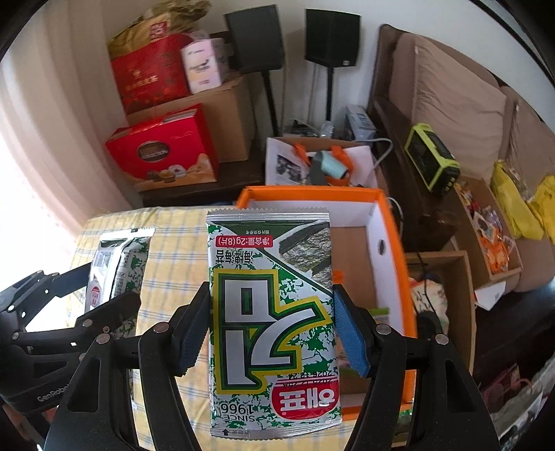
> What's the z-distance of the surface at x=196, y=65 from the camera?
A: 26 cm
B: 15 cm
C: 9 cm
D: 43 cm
D
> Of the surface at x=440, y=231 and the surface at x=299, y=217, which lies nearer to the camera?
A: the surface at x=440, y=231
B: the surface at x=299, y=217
B
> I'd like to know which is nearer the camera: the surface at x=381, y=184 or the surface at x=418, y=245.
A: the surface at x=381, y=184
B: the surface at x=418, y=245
B
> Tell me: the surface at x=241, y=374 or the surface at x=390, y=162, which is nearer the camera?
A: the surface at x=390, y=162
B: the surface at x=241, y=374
B
